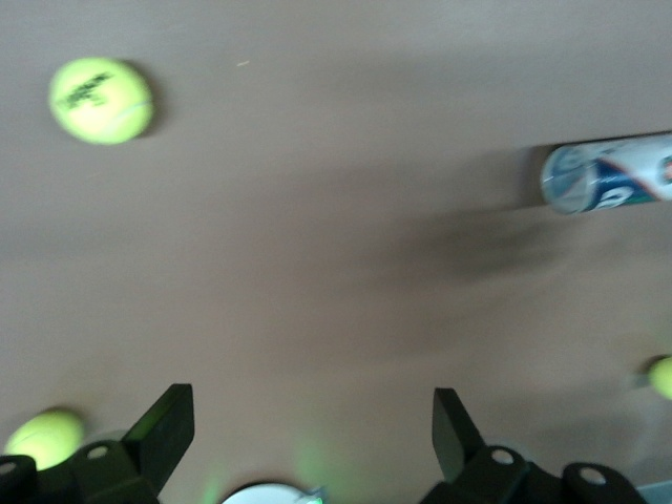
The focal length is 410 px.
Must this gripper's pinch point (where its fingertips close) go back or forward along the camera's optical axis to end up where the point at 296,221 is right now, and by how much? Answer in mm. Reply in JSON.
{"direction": "forward", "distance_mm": 294}

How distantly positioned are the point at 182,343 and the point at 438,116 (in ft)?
1.325

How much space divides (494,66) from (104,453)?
1.499ft

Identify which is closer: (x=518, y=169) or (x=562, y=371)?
(x=518, y=169)

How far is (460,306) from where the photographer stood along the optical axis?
1.810 feet

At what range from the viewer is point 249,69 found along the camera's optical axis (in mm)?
383

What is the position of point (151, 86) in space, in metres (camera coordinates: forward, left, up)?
(0.375, 0.174, 0.158)

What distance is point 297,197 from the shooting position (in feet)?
1.466

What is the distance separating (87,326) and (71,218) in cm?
13.5

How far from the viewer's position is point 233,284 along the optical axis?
1.577 ft

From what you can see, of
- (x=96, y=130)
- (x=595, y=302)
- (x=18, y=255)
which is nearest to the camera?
(x=96, y=130)

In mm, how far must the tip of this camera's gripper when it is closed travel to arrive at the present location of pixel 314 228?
316

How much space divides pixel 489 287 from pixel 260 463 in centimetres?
43.5

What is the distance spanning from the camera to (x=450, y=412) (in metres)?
0.130

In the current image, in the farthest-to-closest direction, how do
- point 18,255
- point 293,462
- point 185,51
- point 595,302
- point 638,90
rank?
1. point 293,462
2. point 595,302
3. point 638,90
4. point 18,255
5. point 185,51

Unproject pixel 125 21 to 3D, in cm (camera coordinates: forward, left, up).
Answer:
(35.0, 18.6, 20.4)

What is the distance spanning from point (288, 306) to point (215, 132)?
0.220 meters

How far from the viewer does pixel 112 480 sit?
91 millimetres

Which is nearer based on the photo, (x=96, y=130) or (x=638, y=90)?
(x=96, y=130)

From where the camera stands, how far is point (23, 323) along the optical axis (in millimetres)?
459

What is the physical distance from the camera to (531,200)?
1.632 feet

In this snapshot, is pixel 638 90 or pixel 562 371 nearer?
pixel 638 90

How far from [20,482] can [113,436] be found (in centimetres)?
55.4

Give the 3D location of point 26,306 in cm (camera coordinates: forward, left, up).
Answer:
(45.0, 34.9, -5.5)

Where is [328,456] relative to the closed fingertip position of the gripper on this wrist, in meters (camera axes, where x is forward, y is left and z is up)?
(0.480, 0.007, -0.256)

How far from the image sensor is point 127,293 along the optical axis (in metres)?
0.464

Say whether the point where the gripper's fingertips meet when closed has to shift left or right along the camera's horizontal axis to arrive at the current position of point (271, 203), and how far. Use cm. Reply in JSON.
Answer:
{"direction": "left", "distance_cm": 6.4}
